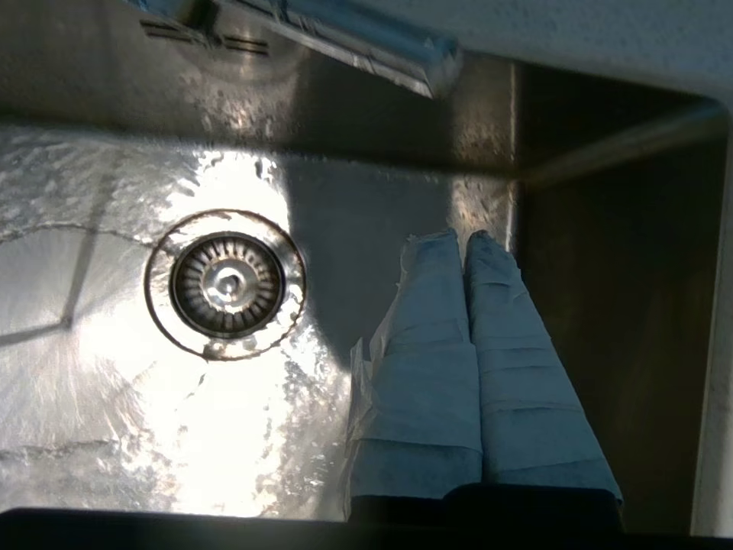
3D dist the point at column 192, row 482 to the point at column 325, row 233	0.231 metres.
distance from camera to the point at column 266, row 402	0.419 metres.
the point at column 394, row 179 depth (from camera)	0.434 metres.
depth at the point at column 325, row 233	0.428 metres.
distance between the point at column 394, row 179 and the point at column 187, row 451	0.284 metres.
